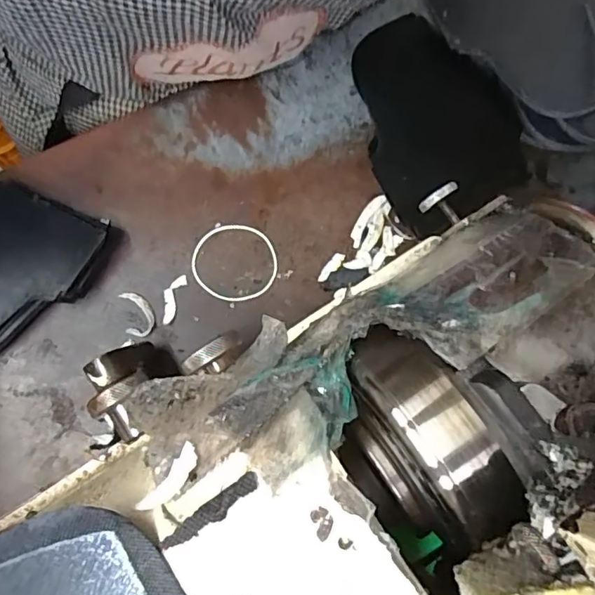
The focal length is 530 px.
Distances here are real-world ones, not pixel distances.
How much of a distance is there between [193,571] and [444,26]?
345 millimetres

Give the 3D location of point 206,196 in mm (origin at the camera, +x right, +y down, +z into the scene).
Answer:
(-62, -68, 348)

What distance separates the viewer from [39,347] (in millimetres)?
325

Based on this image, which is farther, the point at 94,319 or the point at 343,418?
the point at 94,319

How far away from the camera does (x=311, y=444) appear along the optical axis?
195 mm

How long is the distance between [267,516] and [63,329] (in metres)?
0.207

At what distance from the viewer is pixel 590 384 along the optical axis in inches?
7.90

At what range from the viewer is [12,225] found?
31.3cm

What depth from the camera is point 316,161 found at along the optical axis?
359mm

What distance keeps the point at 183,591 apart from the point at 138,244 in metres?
0.219

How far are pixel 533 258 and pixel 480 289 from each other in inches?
1.01

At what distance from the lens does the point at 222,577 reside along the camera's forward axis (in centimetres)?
18.4

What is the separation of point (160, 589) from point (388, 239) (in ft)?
0.802

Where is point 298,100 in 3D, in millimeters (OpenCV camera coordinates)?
(0, -137, 365)

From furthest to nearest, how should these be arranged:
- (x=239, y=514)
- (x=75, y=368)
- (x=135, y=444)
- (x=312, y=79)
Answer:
(x=312, y=79)
(x=75, y=368)
(x=135, y=444)
(x=239, y=514)

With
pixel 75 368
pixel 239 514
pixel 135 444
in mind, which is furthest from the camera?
pixel 75 368

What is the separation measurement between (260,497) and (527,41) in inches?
13.26

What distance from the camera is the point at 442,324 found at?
8.26 inches

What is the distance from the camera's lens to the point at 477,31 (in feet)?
1.153

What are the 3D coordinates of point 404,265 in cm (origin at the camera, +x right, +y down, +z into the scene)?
(6.5, -2.0, 33.0)

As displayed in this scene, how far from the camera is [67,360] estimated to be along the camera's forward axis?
0.326m

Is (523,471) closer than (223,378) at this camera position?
Yes

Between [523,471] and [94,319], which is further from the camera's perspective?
[94,319]
